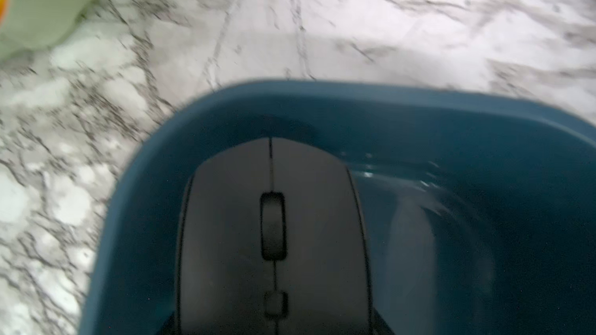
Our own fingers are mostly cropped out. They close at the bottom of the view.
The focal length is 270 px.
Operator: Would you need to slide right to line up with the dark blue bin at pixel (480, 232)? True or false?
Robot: true
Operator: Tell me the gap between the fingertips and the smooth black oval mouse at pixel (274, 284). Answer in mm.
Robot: 34 mm
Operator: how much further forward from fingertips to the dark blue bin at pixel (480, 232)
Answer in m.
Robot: 0.043 m
